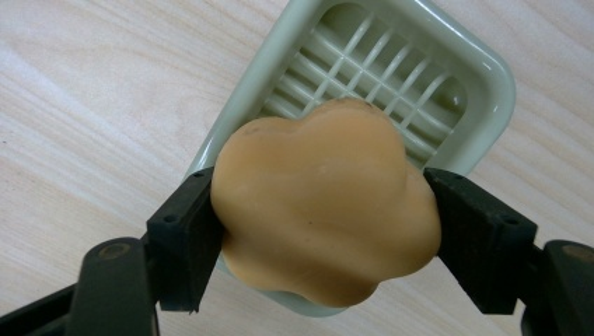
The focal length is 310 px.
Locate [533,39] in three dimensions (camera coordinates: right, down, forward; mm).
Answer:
(102, -55, 129)

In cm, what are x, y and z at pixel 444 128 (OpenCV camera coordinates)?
(6.0, -1.6, 12.2)

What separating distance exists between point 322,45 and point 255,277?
0.286 ft

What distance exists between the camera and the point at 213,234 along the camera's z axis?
0.274 feet

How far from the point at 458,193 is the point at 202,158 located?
0.075m

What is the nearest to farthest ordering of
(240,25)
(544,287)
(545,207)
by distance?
(544,287) < (240,25) < (545,207)

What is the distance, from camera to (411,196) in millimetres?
78

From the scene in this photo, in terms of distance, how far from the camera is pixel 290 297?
124 mm

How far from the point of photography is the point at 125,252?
6.5 centimetres

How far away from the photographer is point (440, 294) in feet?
0.536

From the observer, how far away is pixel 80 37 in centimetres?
13.1

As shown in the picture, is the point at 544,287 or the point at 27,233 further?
the point at 27,233

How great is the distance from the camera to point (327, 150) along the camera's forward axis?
0.068 metres

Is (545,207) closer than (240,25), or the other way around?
(240,25)

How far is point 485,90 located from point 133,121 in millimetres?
146

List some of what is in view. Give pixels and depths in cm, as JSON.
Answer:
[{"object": "pale green soap dish", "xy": [484, 77], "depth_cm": 10.5}, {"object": "orange flower-shaped soap", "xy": [325, 203], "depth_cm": 7.0}]

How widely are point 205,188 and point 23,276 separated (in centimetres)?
15.7

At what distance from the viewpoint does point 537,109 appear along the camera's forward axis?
0.137 meters
